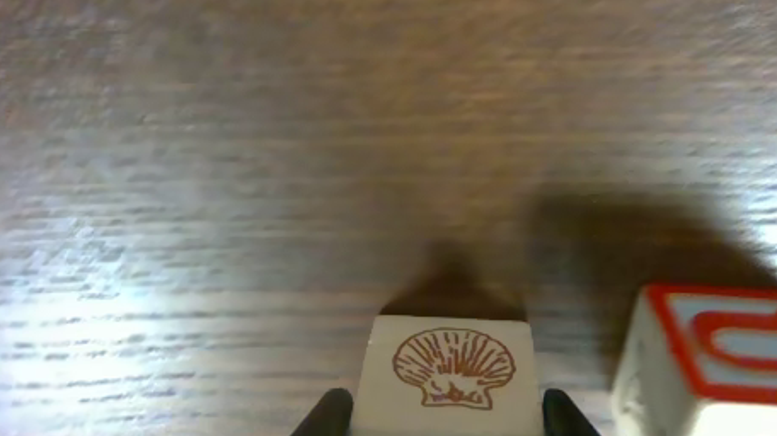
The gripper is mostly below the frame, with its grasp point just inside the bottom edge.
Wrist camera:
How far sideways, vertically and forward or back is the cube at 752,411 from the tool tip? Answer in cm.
4.4 cm to the right, 1.4 cm up, 1.2 cm back
